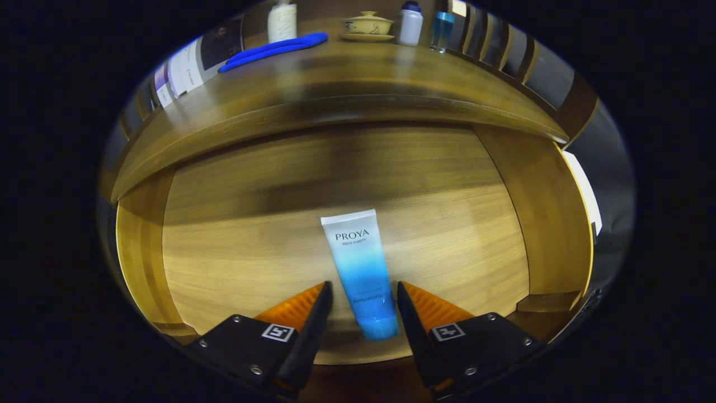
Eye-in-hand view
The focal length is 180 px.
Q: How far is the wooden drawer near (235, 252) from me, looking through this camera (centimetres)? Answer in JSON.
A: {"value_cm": 15.9}
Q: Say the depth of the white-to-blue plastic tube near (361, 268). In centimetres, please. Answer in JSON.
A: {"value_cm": 13.9}
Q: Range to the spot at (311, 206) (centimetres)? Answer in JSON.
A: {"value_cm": 17.8}
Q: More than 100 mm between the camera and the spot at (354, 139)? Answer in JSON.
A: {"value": true}
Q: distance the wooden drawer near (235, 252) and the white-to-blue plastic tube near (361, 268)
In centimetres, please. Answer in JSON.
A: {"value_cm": 13.9}
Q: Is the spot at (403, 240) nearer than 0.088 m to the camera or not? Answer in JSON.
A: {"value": false}
